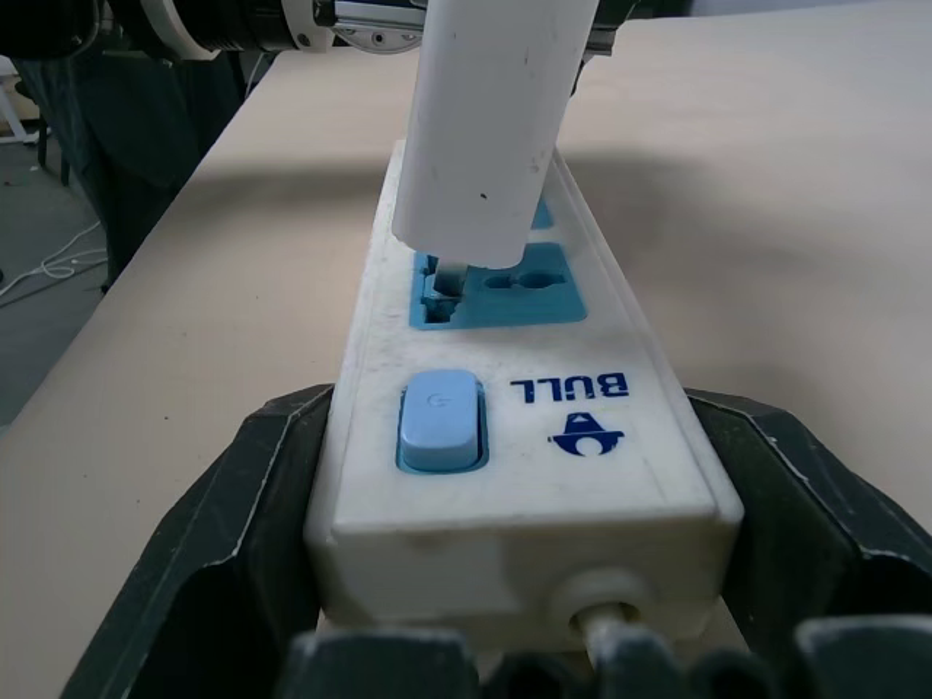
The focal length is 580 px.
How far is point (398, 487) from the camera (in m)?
0.071
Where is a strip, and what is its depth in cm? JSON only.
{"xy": [516, 436], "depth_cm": 7.7}
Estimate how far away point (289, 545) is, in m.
0.066
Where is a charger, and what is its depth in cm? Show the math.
Pixel: (490, 124)
Endpoints: (409, 115), (555, 139)
Apparent span = √((555 − 409)² + (139 − 115)²) = 148 px
Physical span ≈ 2.0 cm
Distance from the camera = focal length × physical span / apparent span = 580 × 2.0 / 148 = 7.8 cm
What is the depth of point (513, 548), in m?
0.068
